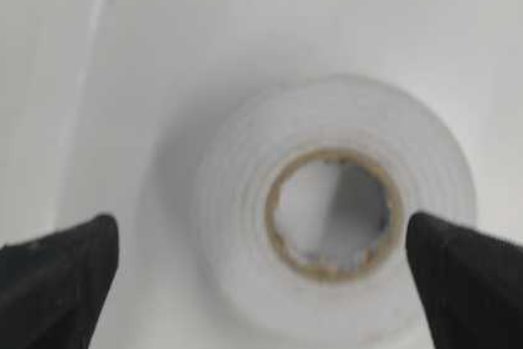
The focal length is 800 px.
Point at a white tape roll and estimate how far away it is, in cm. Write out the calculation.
Position in the image: (316, 172)
Endpoints: (265, 328), (391, 88)
Size in the image = √((391 - 265)² + (328 - 88)²) = 271 px
Real size ≈ 7.2 cm
Distance from the camera = focal length × real size / size in the image = 800 × 7.2 / 271 = 21.3 cm
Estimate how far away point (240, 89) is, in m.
0.231
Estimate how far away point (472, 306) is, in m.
0.126
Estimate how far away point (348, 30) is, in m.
0.227
